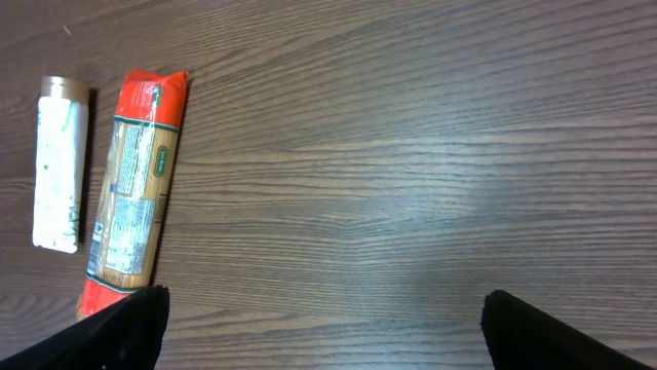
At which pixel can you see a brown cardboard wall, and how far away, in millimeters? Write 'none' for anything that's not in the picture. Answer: none
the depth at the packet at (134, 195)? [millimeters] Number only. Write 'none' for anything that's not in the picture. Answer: 359
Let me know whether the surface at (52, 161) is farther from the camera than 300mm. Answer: yep
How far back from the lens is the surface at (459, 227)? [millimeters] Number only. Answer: 286
